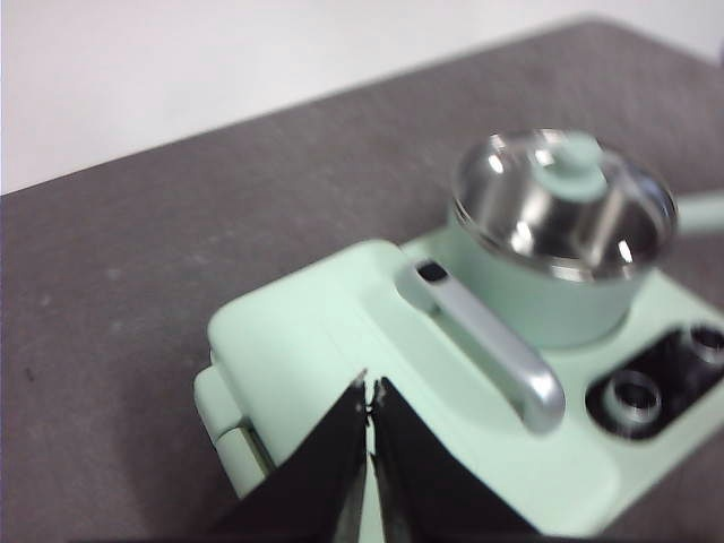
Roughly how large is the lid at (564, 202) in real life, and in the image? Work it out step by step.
Real size ≈ 15.2 cm
Endpoints: (462, 163), (668, 242)
Size in pixels = √((668 − 462)² + (242 − 163)²) = 221 px
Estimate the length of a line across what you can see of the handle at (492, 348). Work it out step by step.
Real size ≈ 13.3 cm
Endpoints: (414, 266), (560, 420)
Size in pixels = √((560 − 414)² + (420 − 266)²) = 212 px
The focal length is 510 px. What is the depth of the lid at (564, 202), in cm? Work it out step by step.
Distance = focal length × real size ÷ size in pixels = 510 × 15.2 ÷ 221 = 35.1 cm
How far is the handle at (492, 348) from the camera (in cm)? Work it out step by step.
Distance = focal length × real size ÷ size in pixels = 510 × 13.3 ÷ 212 = 32.0 cm
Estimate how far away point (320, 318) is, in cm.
36.8
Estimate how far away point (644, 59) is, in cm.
86.2
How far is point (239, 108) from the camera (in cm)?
70.3
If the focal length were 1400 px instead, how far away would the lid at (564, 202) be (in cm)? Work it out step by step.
Distance = focal length × real size ÷ size in pixels = 1400 × 15.2 ÷ 221 = 96.3 cm
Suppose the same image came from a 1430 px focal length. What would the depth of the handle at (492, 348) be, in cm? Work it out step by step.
Distance = focal length × real size ÷ size in pixels = 1430 × 13.3 ÷ 212 = 89.7 cm
